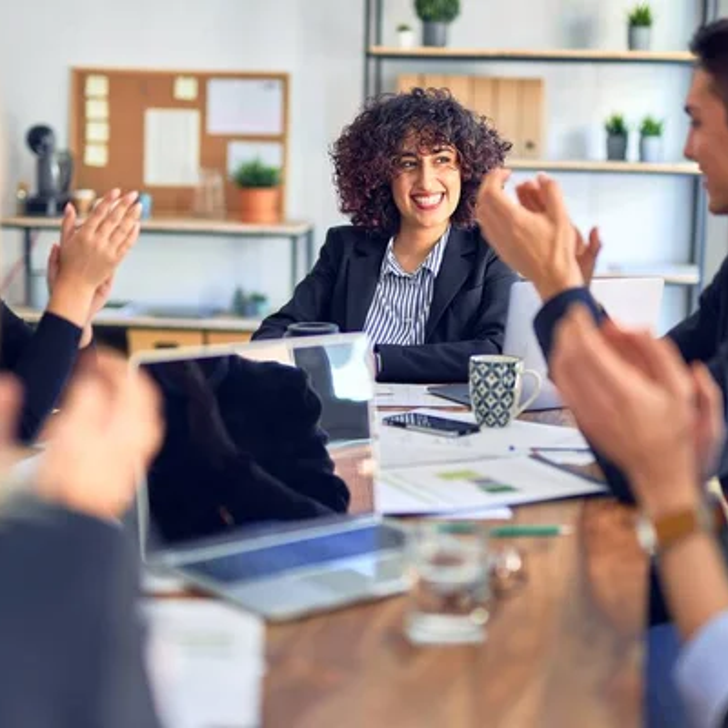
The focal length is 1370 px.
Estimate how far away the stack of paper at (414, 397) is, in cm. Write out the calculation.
Edges: (374, 403), (460, 404)
Physical size ≈ 15.0 cm
Apparent size = √((460 − 374)² + (404 − 403)²) = 86 px
Distance = focal length × physical size / apparent size = 1370 × 15.0 / 86 = 239.0 cm
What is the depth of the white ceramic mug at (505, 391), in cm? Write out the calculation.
Edges: (468, 390), (541, 390)
Physical size ≈ 11.4 cm
Apparent size = 541 − 468 = 73 px
Distance = focal length × physical size / apparent size = 1370 × 11.4 / 73 = 213.9 cm
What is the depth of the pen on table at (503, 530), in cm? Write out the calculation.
Edges: (439, 529), (568, 532)
Physical size ≈ 14.6 cm
Apparent size = √((568 − 439)² + (532 − 529)²) = 129 px
Distance = focal length × physical size / apparent size = 1370 × 14.6 / 129 = 155.1 cm
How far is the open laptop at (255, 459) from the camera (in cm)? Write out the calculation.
Edges: (271, 341), (271, 620)
Physical size ≈ 29.1 cm
Apparent size = 620 − 341 = 279 px
Distance = focal length × physical size / apparent size = 1370 × 29.1 / 279 = 142.9 cm
